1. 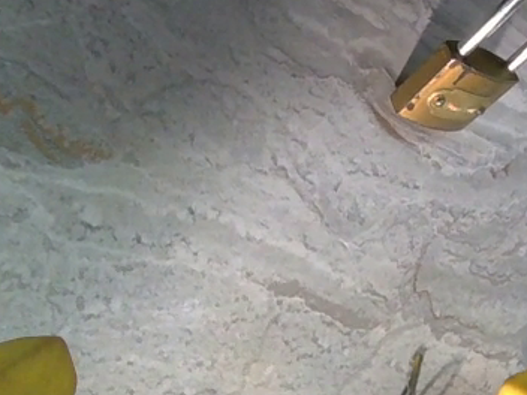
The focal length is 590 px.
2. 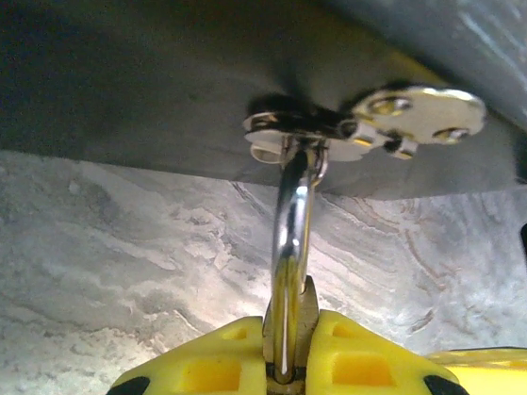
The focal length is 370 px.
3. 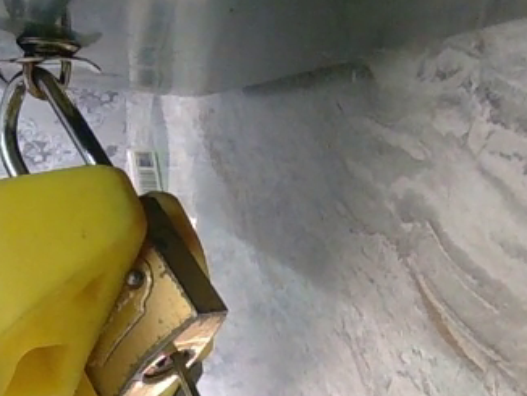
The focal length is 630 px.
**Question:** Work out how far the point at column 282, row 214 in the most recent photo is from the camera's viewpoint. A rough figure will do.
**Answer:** 19 cm.

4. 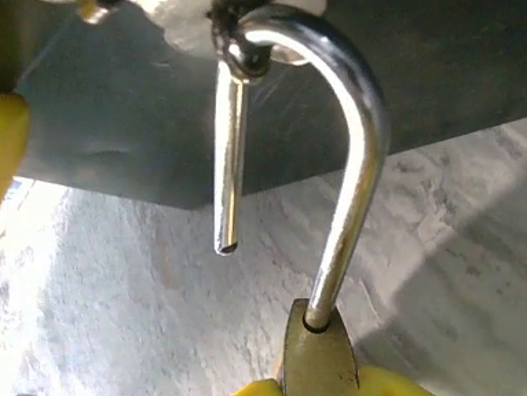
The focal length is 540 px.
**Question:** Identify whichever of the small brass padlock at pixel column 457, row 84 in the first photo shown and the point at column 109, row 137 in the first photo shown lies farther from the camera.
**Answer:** The small brass padlock at pixel column 457, row 84 in the first photo shown.

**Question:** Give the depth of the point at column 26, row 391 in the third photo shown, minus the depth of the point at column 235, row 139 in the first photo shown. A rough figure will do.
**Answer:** -5 cm.

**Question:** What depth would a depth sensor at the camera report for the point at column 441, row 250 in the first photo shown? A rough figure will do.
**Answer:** 20 cm.

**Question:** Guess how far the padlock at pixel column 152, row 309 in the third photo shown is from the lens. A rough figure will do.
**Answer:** 10 cm.

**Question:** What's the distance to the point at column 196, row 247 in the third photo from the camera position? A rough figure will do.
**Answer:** 11 cm.

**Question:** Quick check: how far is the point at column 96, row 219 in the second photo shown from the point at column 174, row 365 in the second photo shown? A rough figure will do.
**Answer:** 4 cm.

